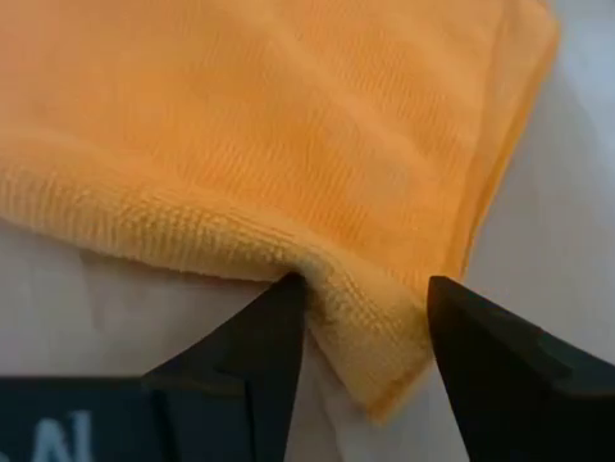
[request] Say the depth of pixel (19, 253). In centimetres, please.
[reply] I'd say 10.2 centimetres.
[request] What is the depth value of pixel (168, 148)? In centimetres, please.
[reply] 11.5 centimetres from the camera.
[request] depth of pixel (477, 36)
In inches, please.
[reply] It's 6.0 inches away.
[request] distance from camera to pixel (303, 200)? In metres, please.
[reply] It's roughly 0.118 metres from the lens.
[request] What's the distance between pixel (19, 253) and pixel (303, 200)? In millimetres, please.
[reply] About 71 millimetres apart.
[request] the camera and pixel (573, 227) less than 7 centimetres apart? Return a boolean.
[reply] False
